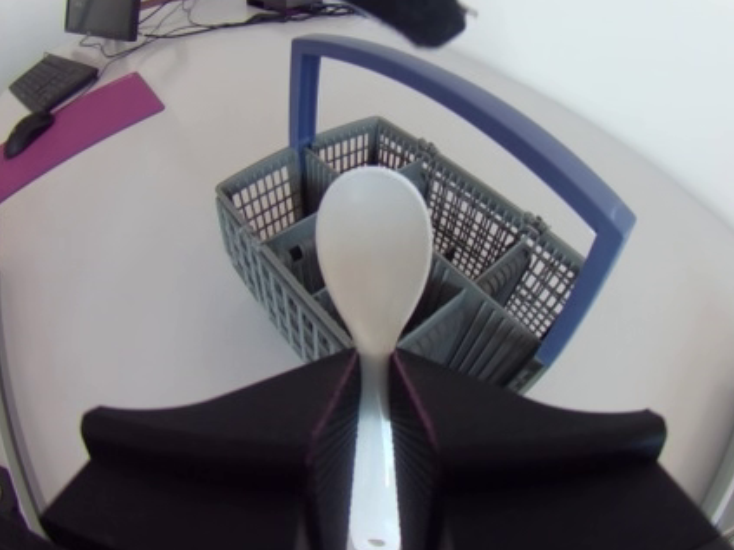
Would you say the spot at (462, 337) lies more than 0.4 meters from where the camera is? Reply YES or NO. -> NO.
Would you say the basket seen at (446, 264) is behind the spot at (217, 526), depth-wise, from the camera's view? Reply YES or NO. -> YES.
Is the spot at (148, 504) in excess of 0.02 meters from the lens? Reply YES or NO. -> YES.
What's the range from the camera to the spot at (425, 195)? -> Approx. 0.307 meters.
Based on this photo, what's the distance between the basket seen at (446, 264) and the spot at (148, 504)? -> Approx. 0.196 meters.
How far from the spot at (425, 195) is the spot at (462, 337)? -> Approx. 0.124 meters.
From this vantage point, how far off is the spot at (222, 405)? -> Approx. 0.058 meters.
Of the two, the spot at (302, 169) and the spot at (207, 306), which is closest to the camera? -> The spot at (302, 169).
